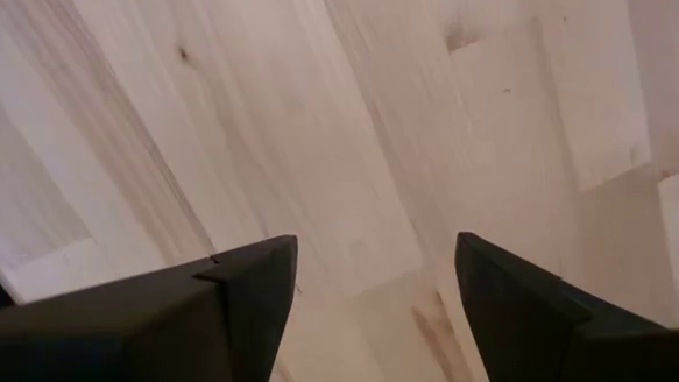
**the depth at the spot at (151, 221), in cm? Reply in plain English.**
It's 17.8 centimetres away.

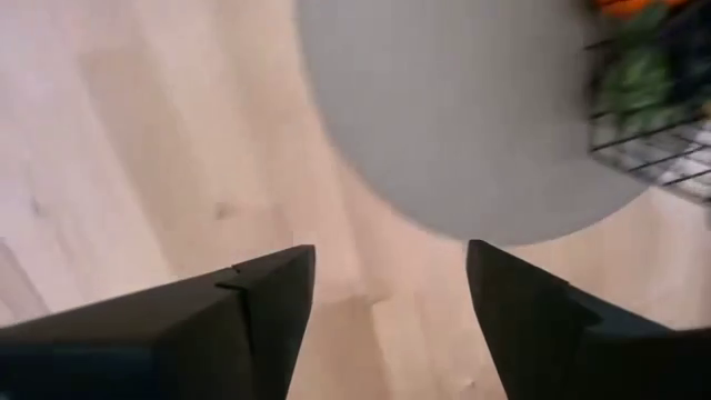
**the depth at the spot at (160, 276), in cm? Reply in plain English.**
It's 26.7 centimetres away.

